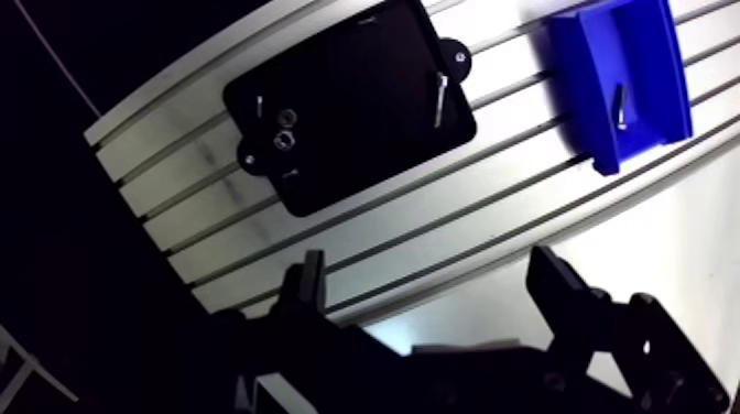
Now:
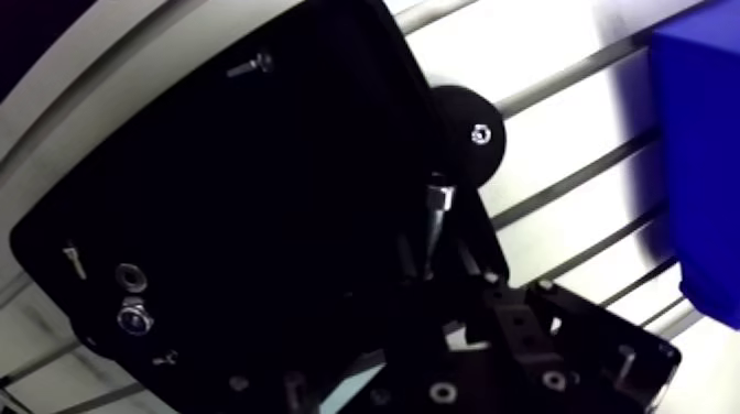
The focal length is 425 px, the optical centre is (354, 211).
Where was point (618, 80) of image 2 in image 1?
[533, 40]
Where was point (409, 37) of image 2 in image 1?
[431, 17]
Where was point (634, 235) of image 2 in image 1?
[556, 130]
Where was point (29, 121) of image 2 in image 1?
[249, 33]
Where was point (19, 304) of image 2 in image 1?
[198, 142]
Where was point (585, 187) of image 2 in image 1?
[518, 94]
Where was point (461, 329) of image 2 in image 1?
[457, 171]
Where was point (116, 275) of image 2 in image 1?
[279, 116]
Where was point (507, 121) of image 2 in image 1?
[473, 57]
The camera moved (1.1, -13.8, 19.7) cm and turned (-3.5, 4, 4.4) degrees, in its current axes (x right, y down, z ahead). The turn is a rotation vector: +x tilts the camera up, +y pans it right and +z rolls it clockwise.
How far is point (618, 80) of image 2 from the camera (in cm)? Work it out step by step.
Match in image 1: (533, 40)
Lens distortion: too large to triangulate
Estimated depth ≈ 15.9 cm
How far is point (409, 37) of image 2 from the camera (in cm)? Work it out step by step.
Match in image 1: (431, 17)
Lens distortion: too large to triangulate
Estimated depth ≈ 14.7 cm
